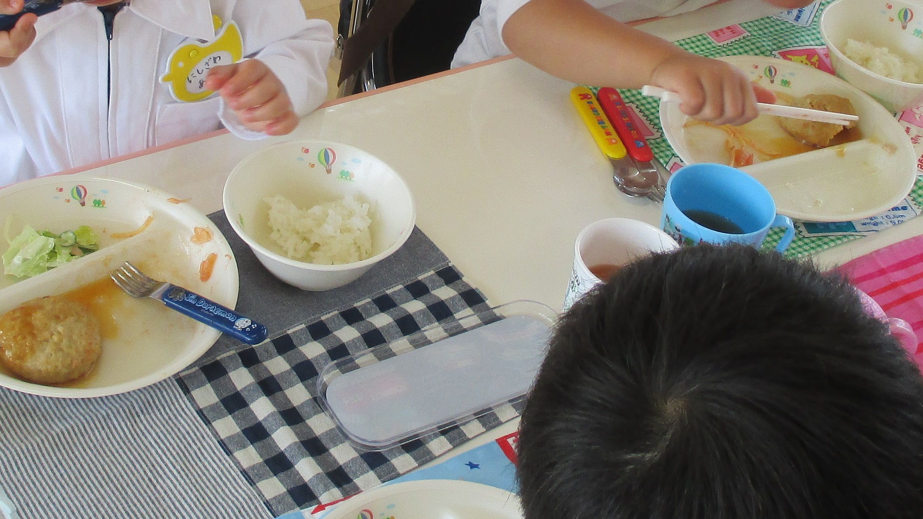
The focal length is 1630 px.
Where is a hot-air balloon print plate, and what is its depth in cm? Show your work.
Location: (801, 166)
Endpoints: (660, 108), (916, 178)
Size in the image = sqrt((916 - 660)**2 + (178 - 108)**2) = 265 px
True size ~ 20.5 cm
Depth = focal length * true size / size in the image = 1630 * 20.5 / 265 = 126.1 cm
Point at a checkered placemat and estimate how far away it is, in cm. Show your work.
Location: (213, 420)
Endpoints: (12, 498), (492, 314)
Size in the image = sqrt((492 - 12)**2 + (498 - 314)**2) = 514 px
True size ~ 31.4 cm
Depth = focal length * true size / size in the image = 1630 * 31.4 / 514 = 99.6 cm
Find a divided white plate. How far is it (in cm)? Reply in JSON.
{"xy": [124, 238], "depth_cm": 109.8}
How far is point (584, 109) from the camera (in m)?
1.27
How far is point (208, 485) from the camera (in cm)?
97.0
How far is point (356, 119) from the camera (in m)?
1.25
